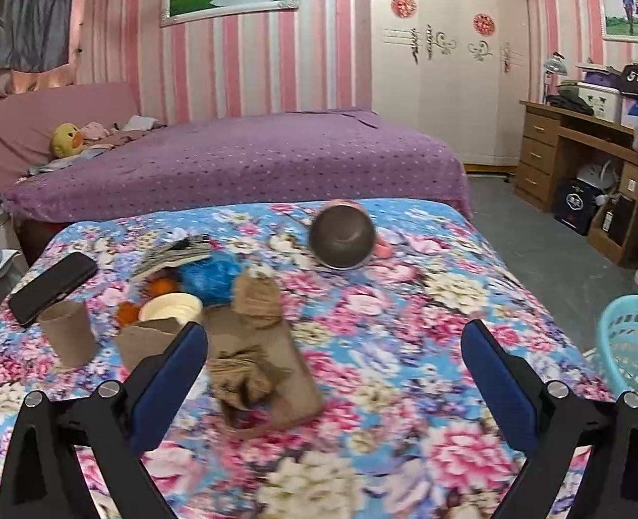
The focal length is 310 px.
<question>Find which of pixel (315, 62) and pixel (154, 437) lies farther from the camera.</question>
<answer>Looks like pixel (315, 62).</answer>
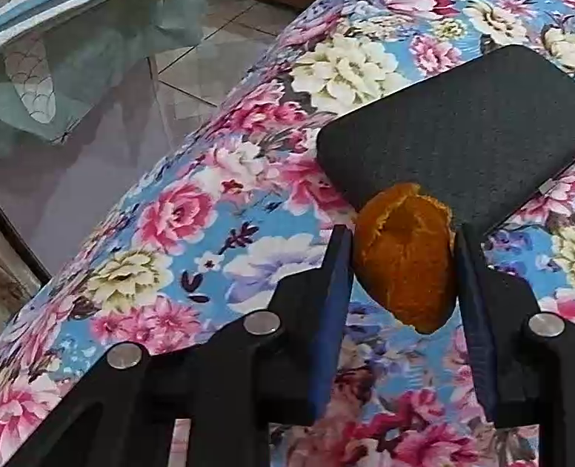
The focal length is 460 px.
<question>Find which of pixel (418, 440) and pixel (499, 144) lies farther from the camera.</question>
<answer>Looks like pixel (499, 144).</answer>
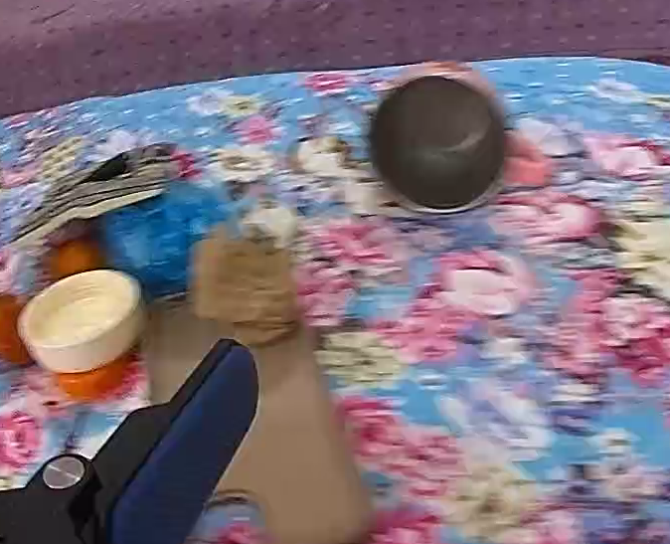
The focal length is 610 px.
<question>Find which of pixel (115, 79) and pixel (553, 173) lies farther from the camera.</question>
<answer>Looks like pixel (115, 79).</answer>
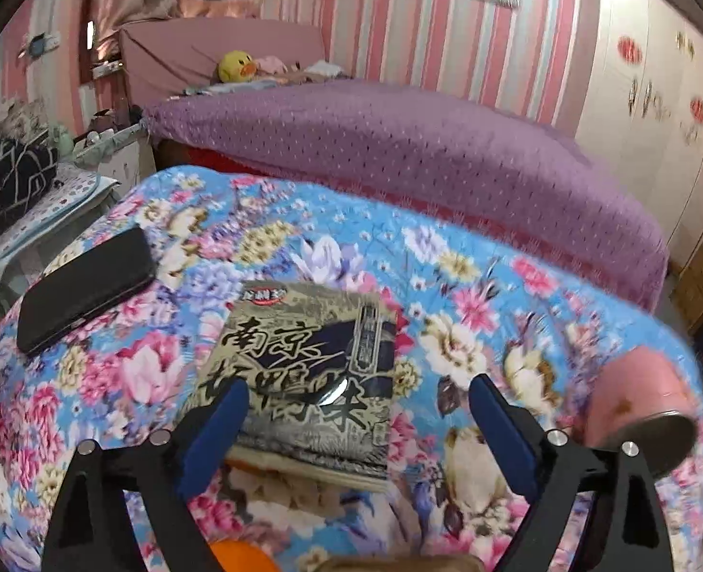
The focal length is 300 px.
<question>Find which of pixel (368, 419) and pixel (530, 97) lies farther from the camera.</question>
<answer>Looks like pixel (530, 97).</answer>
